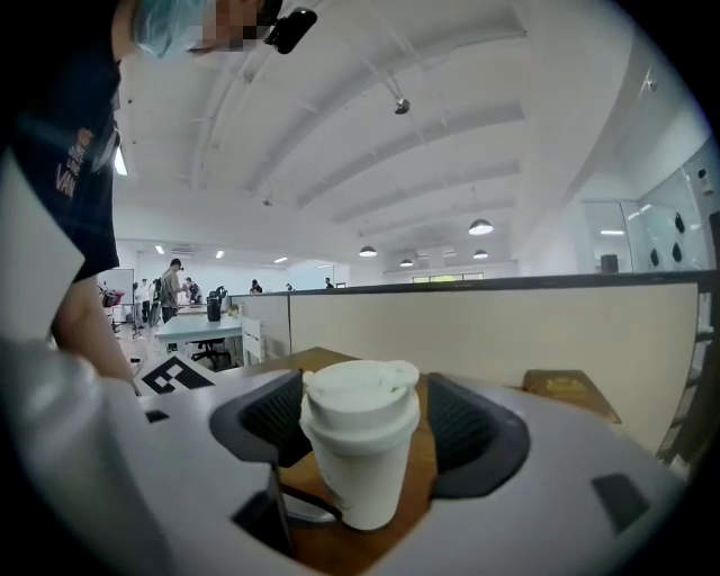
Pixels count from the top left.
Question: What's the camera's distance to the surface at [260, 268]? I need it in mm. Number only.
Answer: 4997

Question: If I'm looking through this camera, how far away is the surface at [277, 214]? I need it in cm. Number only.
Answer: 423.2

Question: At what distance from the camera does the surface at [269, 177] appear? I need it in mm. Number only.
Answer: 2824

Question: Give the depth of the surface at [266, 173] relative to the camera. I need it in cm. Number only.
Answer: 278.7

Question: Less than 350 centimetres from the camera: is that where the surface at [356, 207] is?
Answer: No

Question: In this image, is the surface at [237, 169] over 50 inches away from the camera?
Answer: Yes

